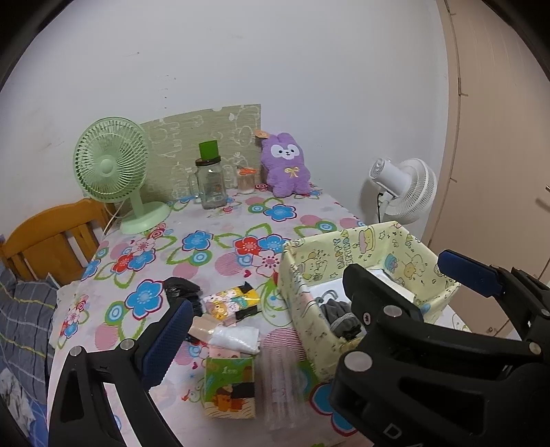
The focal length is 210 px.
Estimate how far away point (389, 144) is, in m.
0.793
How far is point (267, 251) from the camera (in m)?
0.411
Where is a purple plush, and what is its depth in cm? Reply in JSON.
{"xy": [285, 165], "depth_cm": 59.6}
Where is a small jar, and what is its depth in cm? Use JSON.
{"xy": [247, 180], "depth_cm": 62.5}
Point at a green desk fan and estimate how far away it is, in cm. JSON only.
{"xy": [113, 168], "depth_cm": 34.8}
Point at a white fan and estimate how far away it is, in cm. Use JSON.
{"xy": [405, 189], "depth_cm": 69.0}
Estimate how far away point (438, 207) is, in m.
1.002
